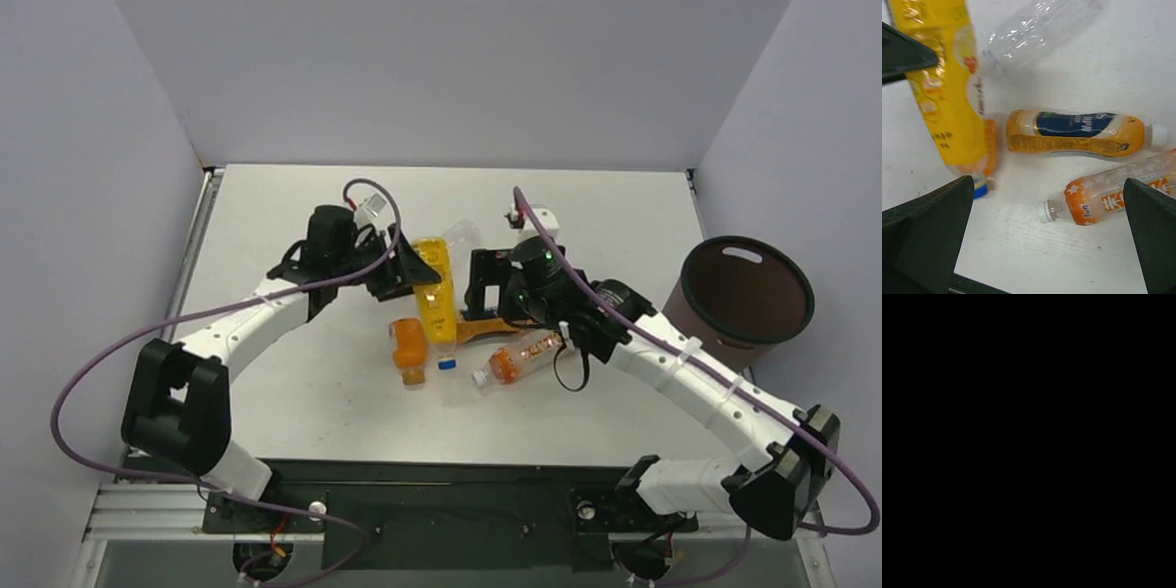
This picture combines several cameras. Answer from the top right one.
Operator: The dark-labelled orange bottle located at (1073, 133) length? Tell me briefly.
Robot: About 21.0 cm, I think.
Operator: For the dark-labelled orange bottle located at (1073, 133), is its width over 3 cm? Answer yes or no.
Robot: Yes
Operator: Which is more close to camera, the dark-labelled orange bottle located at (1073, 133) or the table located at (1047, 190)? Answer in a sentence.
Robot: The nearer one is the dark-labelled orange bottle.
